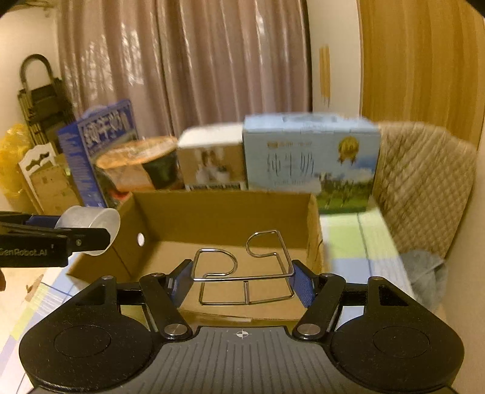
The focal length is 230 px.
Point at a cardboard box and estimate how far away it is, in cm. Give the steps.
Position in the image: (209, 152)
Edges: (178, 160), (244, 155)
Apparent span = √((244 - 178)² + (160 - 155)²) = 66 px
Real span ≈ 13.0 cm
Depth = focal length · real span / apparent span = 230 · 13.0 / 66 = 45.3 cm
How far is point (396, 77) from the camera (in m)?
0.39
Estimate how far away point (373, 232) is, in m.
0.42
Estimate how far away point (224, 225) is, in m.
0.40
